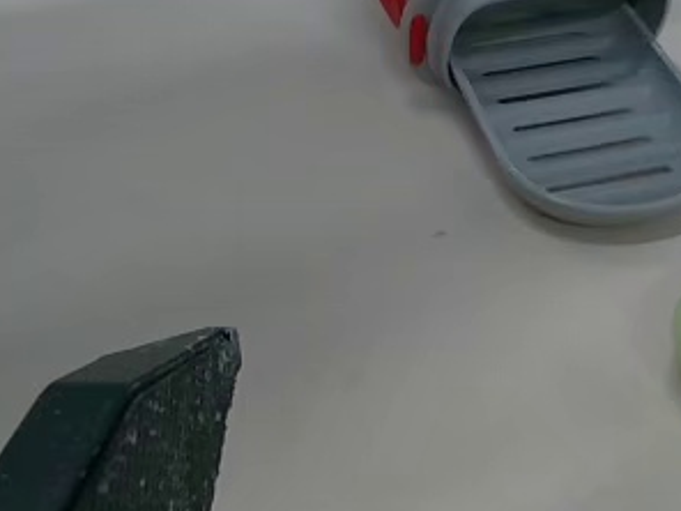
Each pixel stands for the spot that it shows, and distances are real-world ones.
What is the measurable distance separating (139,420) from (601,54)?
0.644 feet

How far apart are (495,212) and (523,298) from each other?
0.029 meters

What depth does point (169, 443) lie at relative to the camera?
8.4 cm

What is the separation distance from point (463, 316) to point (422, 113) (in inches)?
3.03

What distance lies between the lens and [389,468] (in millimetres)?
153

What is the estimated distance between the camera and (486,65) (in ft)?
0.783

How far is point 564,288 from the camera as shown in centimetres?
18.5

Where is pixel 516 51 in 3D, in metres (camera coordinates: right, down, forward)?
(0.048, -0.055, 0.241)

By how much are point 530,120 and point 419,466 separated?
10.5cm

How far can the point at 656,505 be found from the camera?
144 mm

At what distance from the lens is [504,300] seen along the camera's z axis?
183 mm

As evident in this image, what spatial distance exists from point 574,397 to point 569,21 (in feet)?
0.411

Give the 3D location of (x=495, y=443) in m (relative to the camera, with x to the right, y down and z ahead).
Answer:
(0.027, 0.033, 0.156)

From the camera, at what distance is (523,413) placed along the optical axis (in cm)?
16.1

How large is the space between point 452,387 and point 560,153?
77 millimetres

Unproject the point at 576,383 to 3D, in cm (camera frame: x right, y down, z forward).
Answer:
(4.5, 2.4, 16.5)

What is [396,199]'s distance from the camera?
21.2 centimetres

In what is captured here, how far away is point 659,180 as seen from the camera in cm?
20.5
